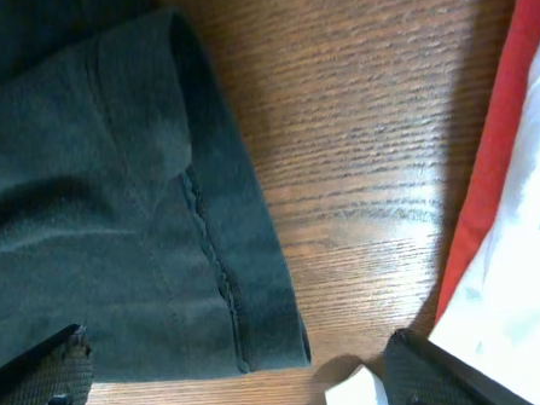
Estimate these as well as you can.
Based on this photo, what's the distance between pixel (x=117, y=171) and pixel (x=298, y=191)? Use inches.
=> 2.4 inches
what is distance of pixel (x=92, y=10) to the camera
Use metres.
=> 0.110 metres
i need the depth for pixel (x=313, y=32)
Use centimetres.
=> 11.5 centimetres
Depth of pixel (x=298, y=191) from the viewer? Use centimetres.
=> 13.8 centimetres
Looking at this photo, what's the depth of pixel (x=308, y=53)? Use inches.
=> 4.6 inches
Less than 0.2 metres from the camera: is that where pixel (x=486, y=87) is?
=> yes
